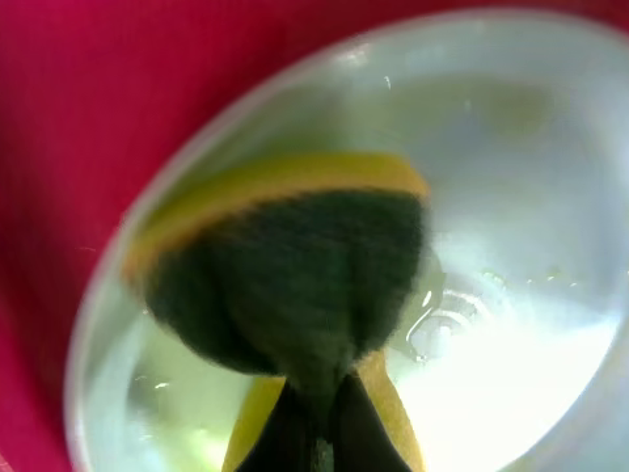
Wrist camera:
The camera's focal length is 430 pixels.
- camera-to-wet plate at pixel (536,196) distance (cm): 11.3
- the tray at pixel (12,157) camera distance (cm): 8.8
- point (548,202) camera range (cm): 11.5
